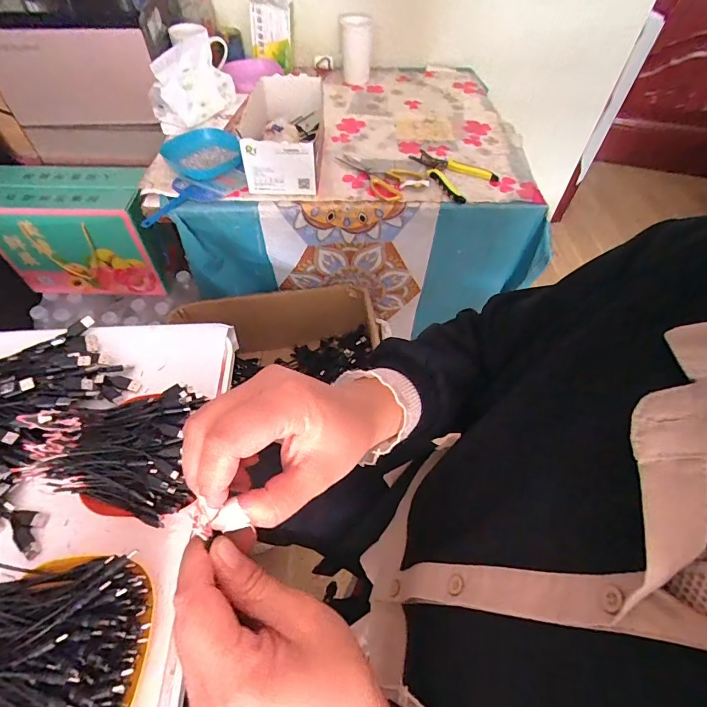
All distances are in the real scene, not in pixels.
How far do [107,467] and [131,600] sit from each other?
12.3 centimetres

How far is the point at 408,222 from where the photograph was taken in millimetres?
745

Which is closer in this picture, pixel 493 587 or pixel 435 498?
pixel 493 587

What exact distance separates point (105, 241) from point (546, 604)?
963mm

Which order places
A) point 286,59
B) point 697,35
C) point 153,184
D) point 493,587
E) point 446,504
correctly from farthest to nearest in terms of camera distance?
1. point 697,35
2. point 286,59
3. point 153,184
4. point 446,504
5. point 493,587

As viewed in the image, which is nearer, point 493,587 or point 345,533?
point 493,587

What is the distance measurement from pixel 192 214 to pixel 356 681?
0.703 m

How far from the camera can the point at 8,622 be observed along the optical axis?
0.321 m

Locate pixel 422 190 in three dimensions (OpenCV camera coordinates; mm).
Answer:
(125, -296, 731)

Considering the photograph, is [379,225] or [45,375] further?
[379,225]

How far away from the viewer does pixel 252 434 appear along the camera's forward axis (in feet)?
0.639

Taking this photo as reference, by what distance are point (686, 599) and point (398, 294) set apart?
0.761m

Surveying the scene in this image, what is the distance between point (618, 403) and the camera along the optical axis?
24.2 cm

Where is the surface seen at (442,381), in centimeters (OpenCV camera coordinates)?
(7.0, 2.2, 31.4)

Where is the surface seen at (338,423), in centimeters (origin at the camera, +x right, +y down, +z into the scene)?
(-0.8, 4.1, 23.4)

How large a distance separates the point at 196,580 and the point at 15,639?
0.255m

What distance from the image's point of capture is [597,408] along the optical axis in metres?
0.251

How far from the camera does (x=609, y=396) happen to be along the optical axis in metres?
0.248

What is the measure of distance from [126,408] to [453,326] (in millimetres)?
354

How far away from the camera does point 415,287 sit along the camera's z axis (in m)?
0.882

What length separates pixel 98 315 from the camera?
964 mm

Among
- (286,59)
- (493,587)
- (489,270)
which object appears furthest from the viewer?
(286,59)

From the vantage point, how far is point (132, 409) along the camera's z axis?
0.419 m
